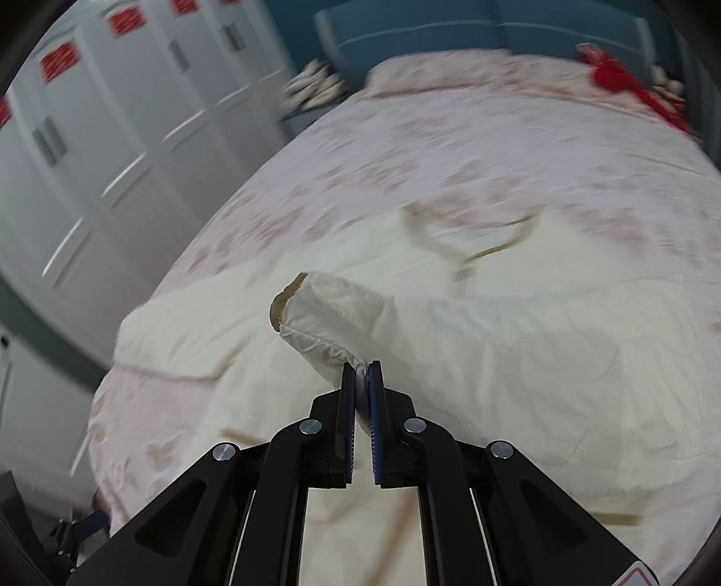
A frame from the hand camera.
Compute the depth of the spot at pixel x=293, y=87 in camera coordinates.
135.4 centimeters
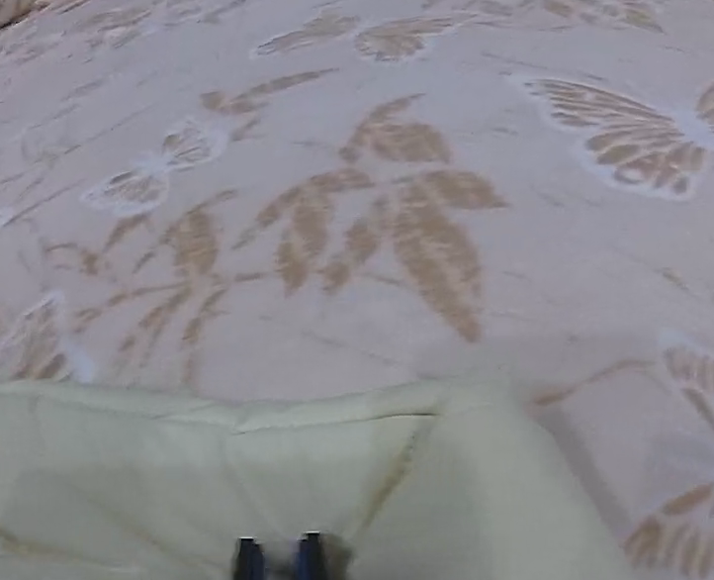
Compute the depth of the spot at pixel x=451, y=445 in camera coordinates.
11.0 centimeters
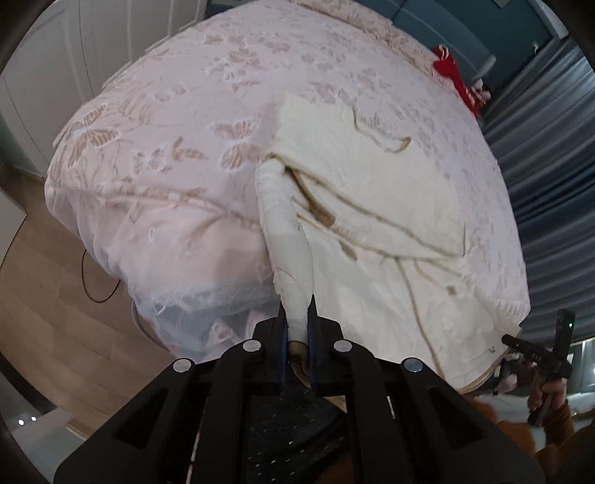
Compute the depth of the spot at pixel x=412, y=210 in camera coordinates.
39.5 centimeters
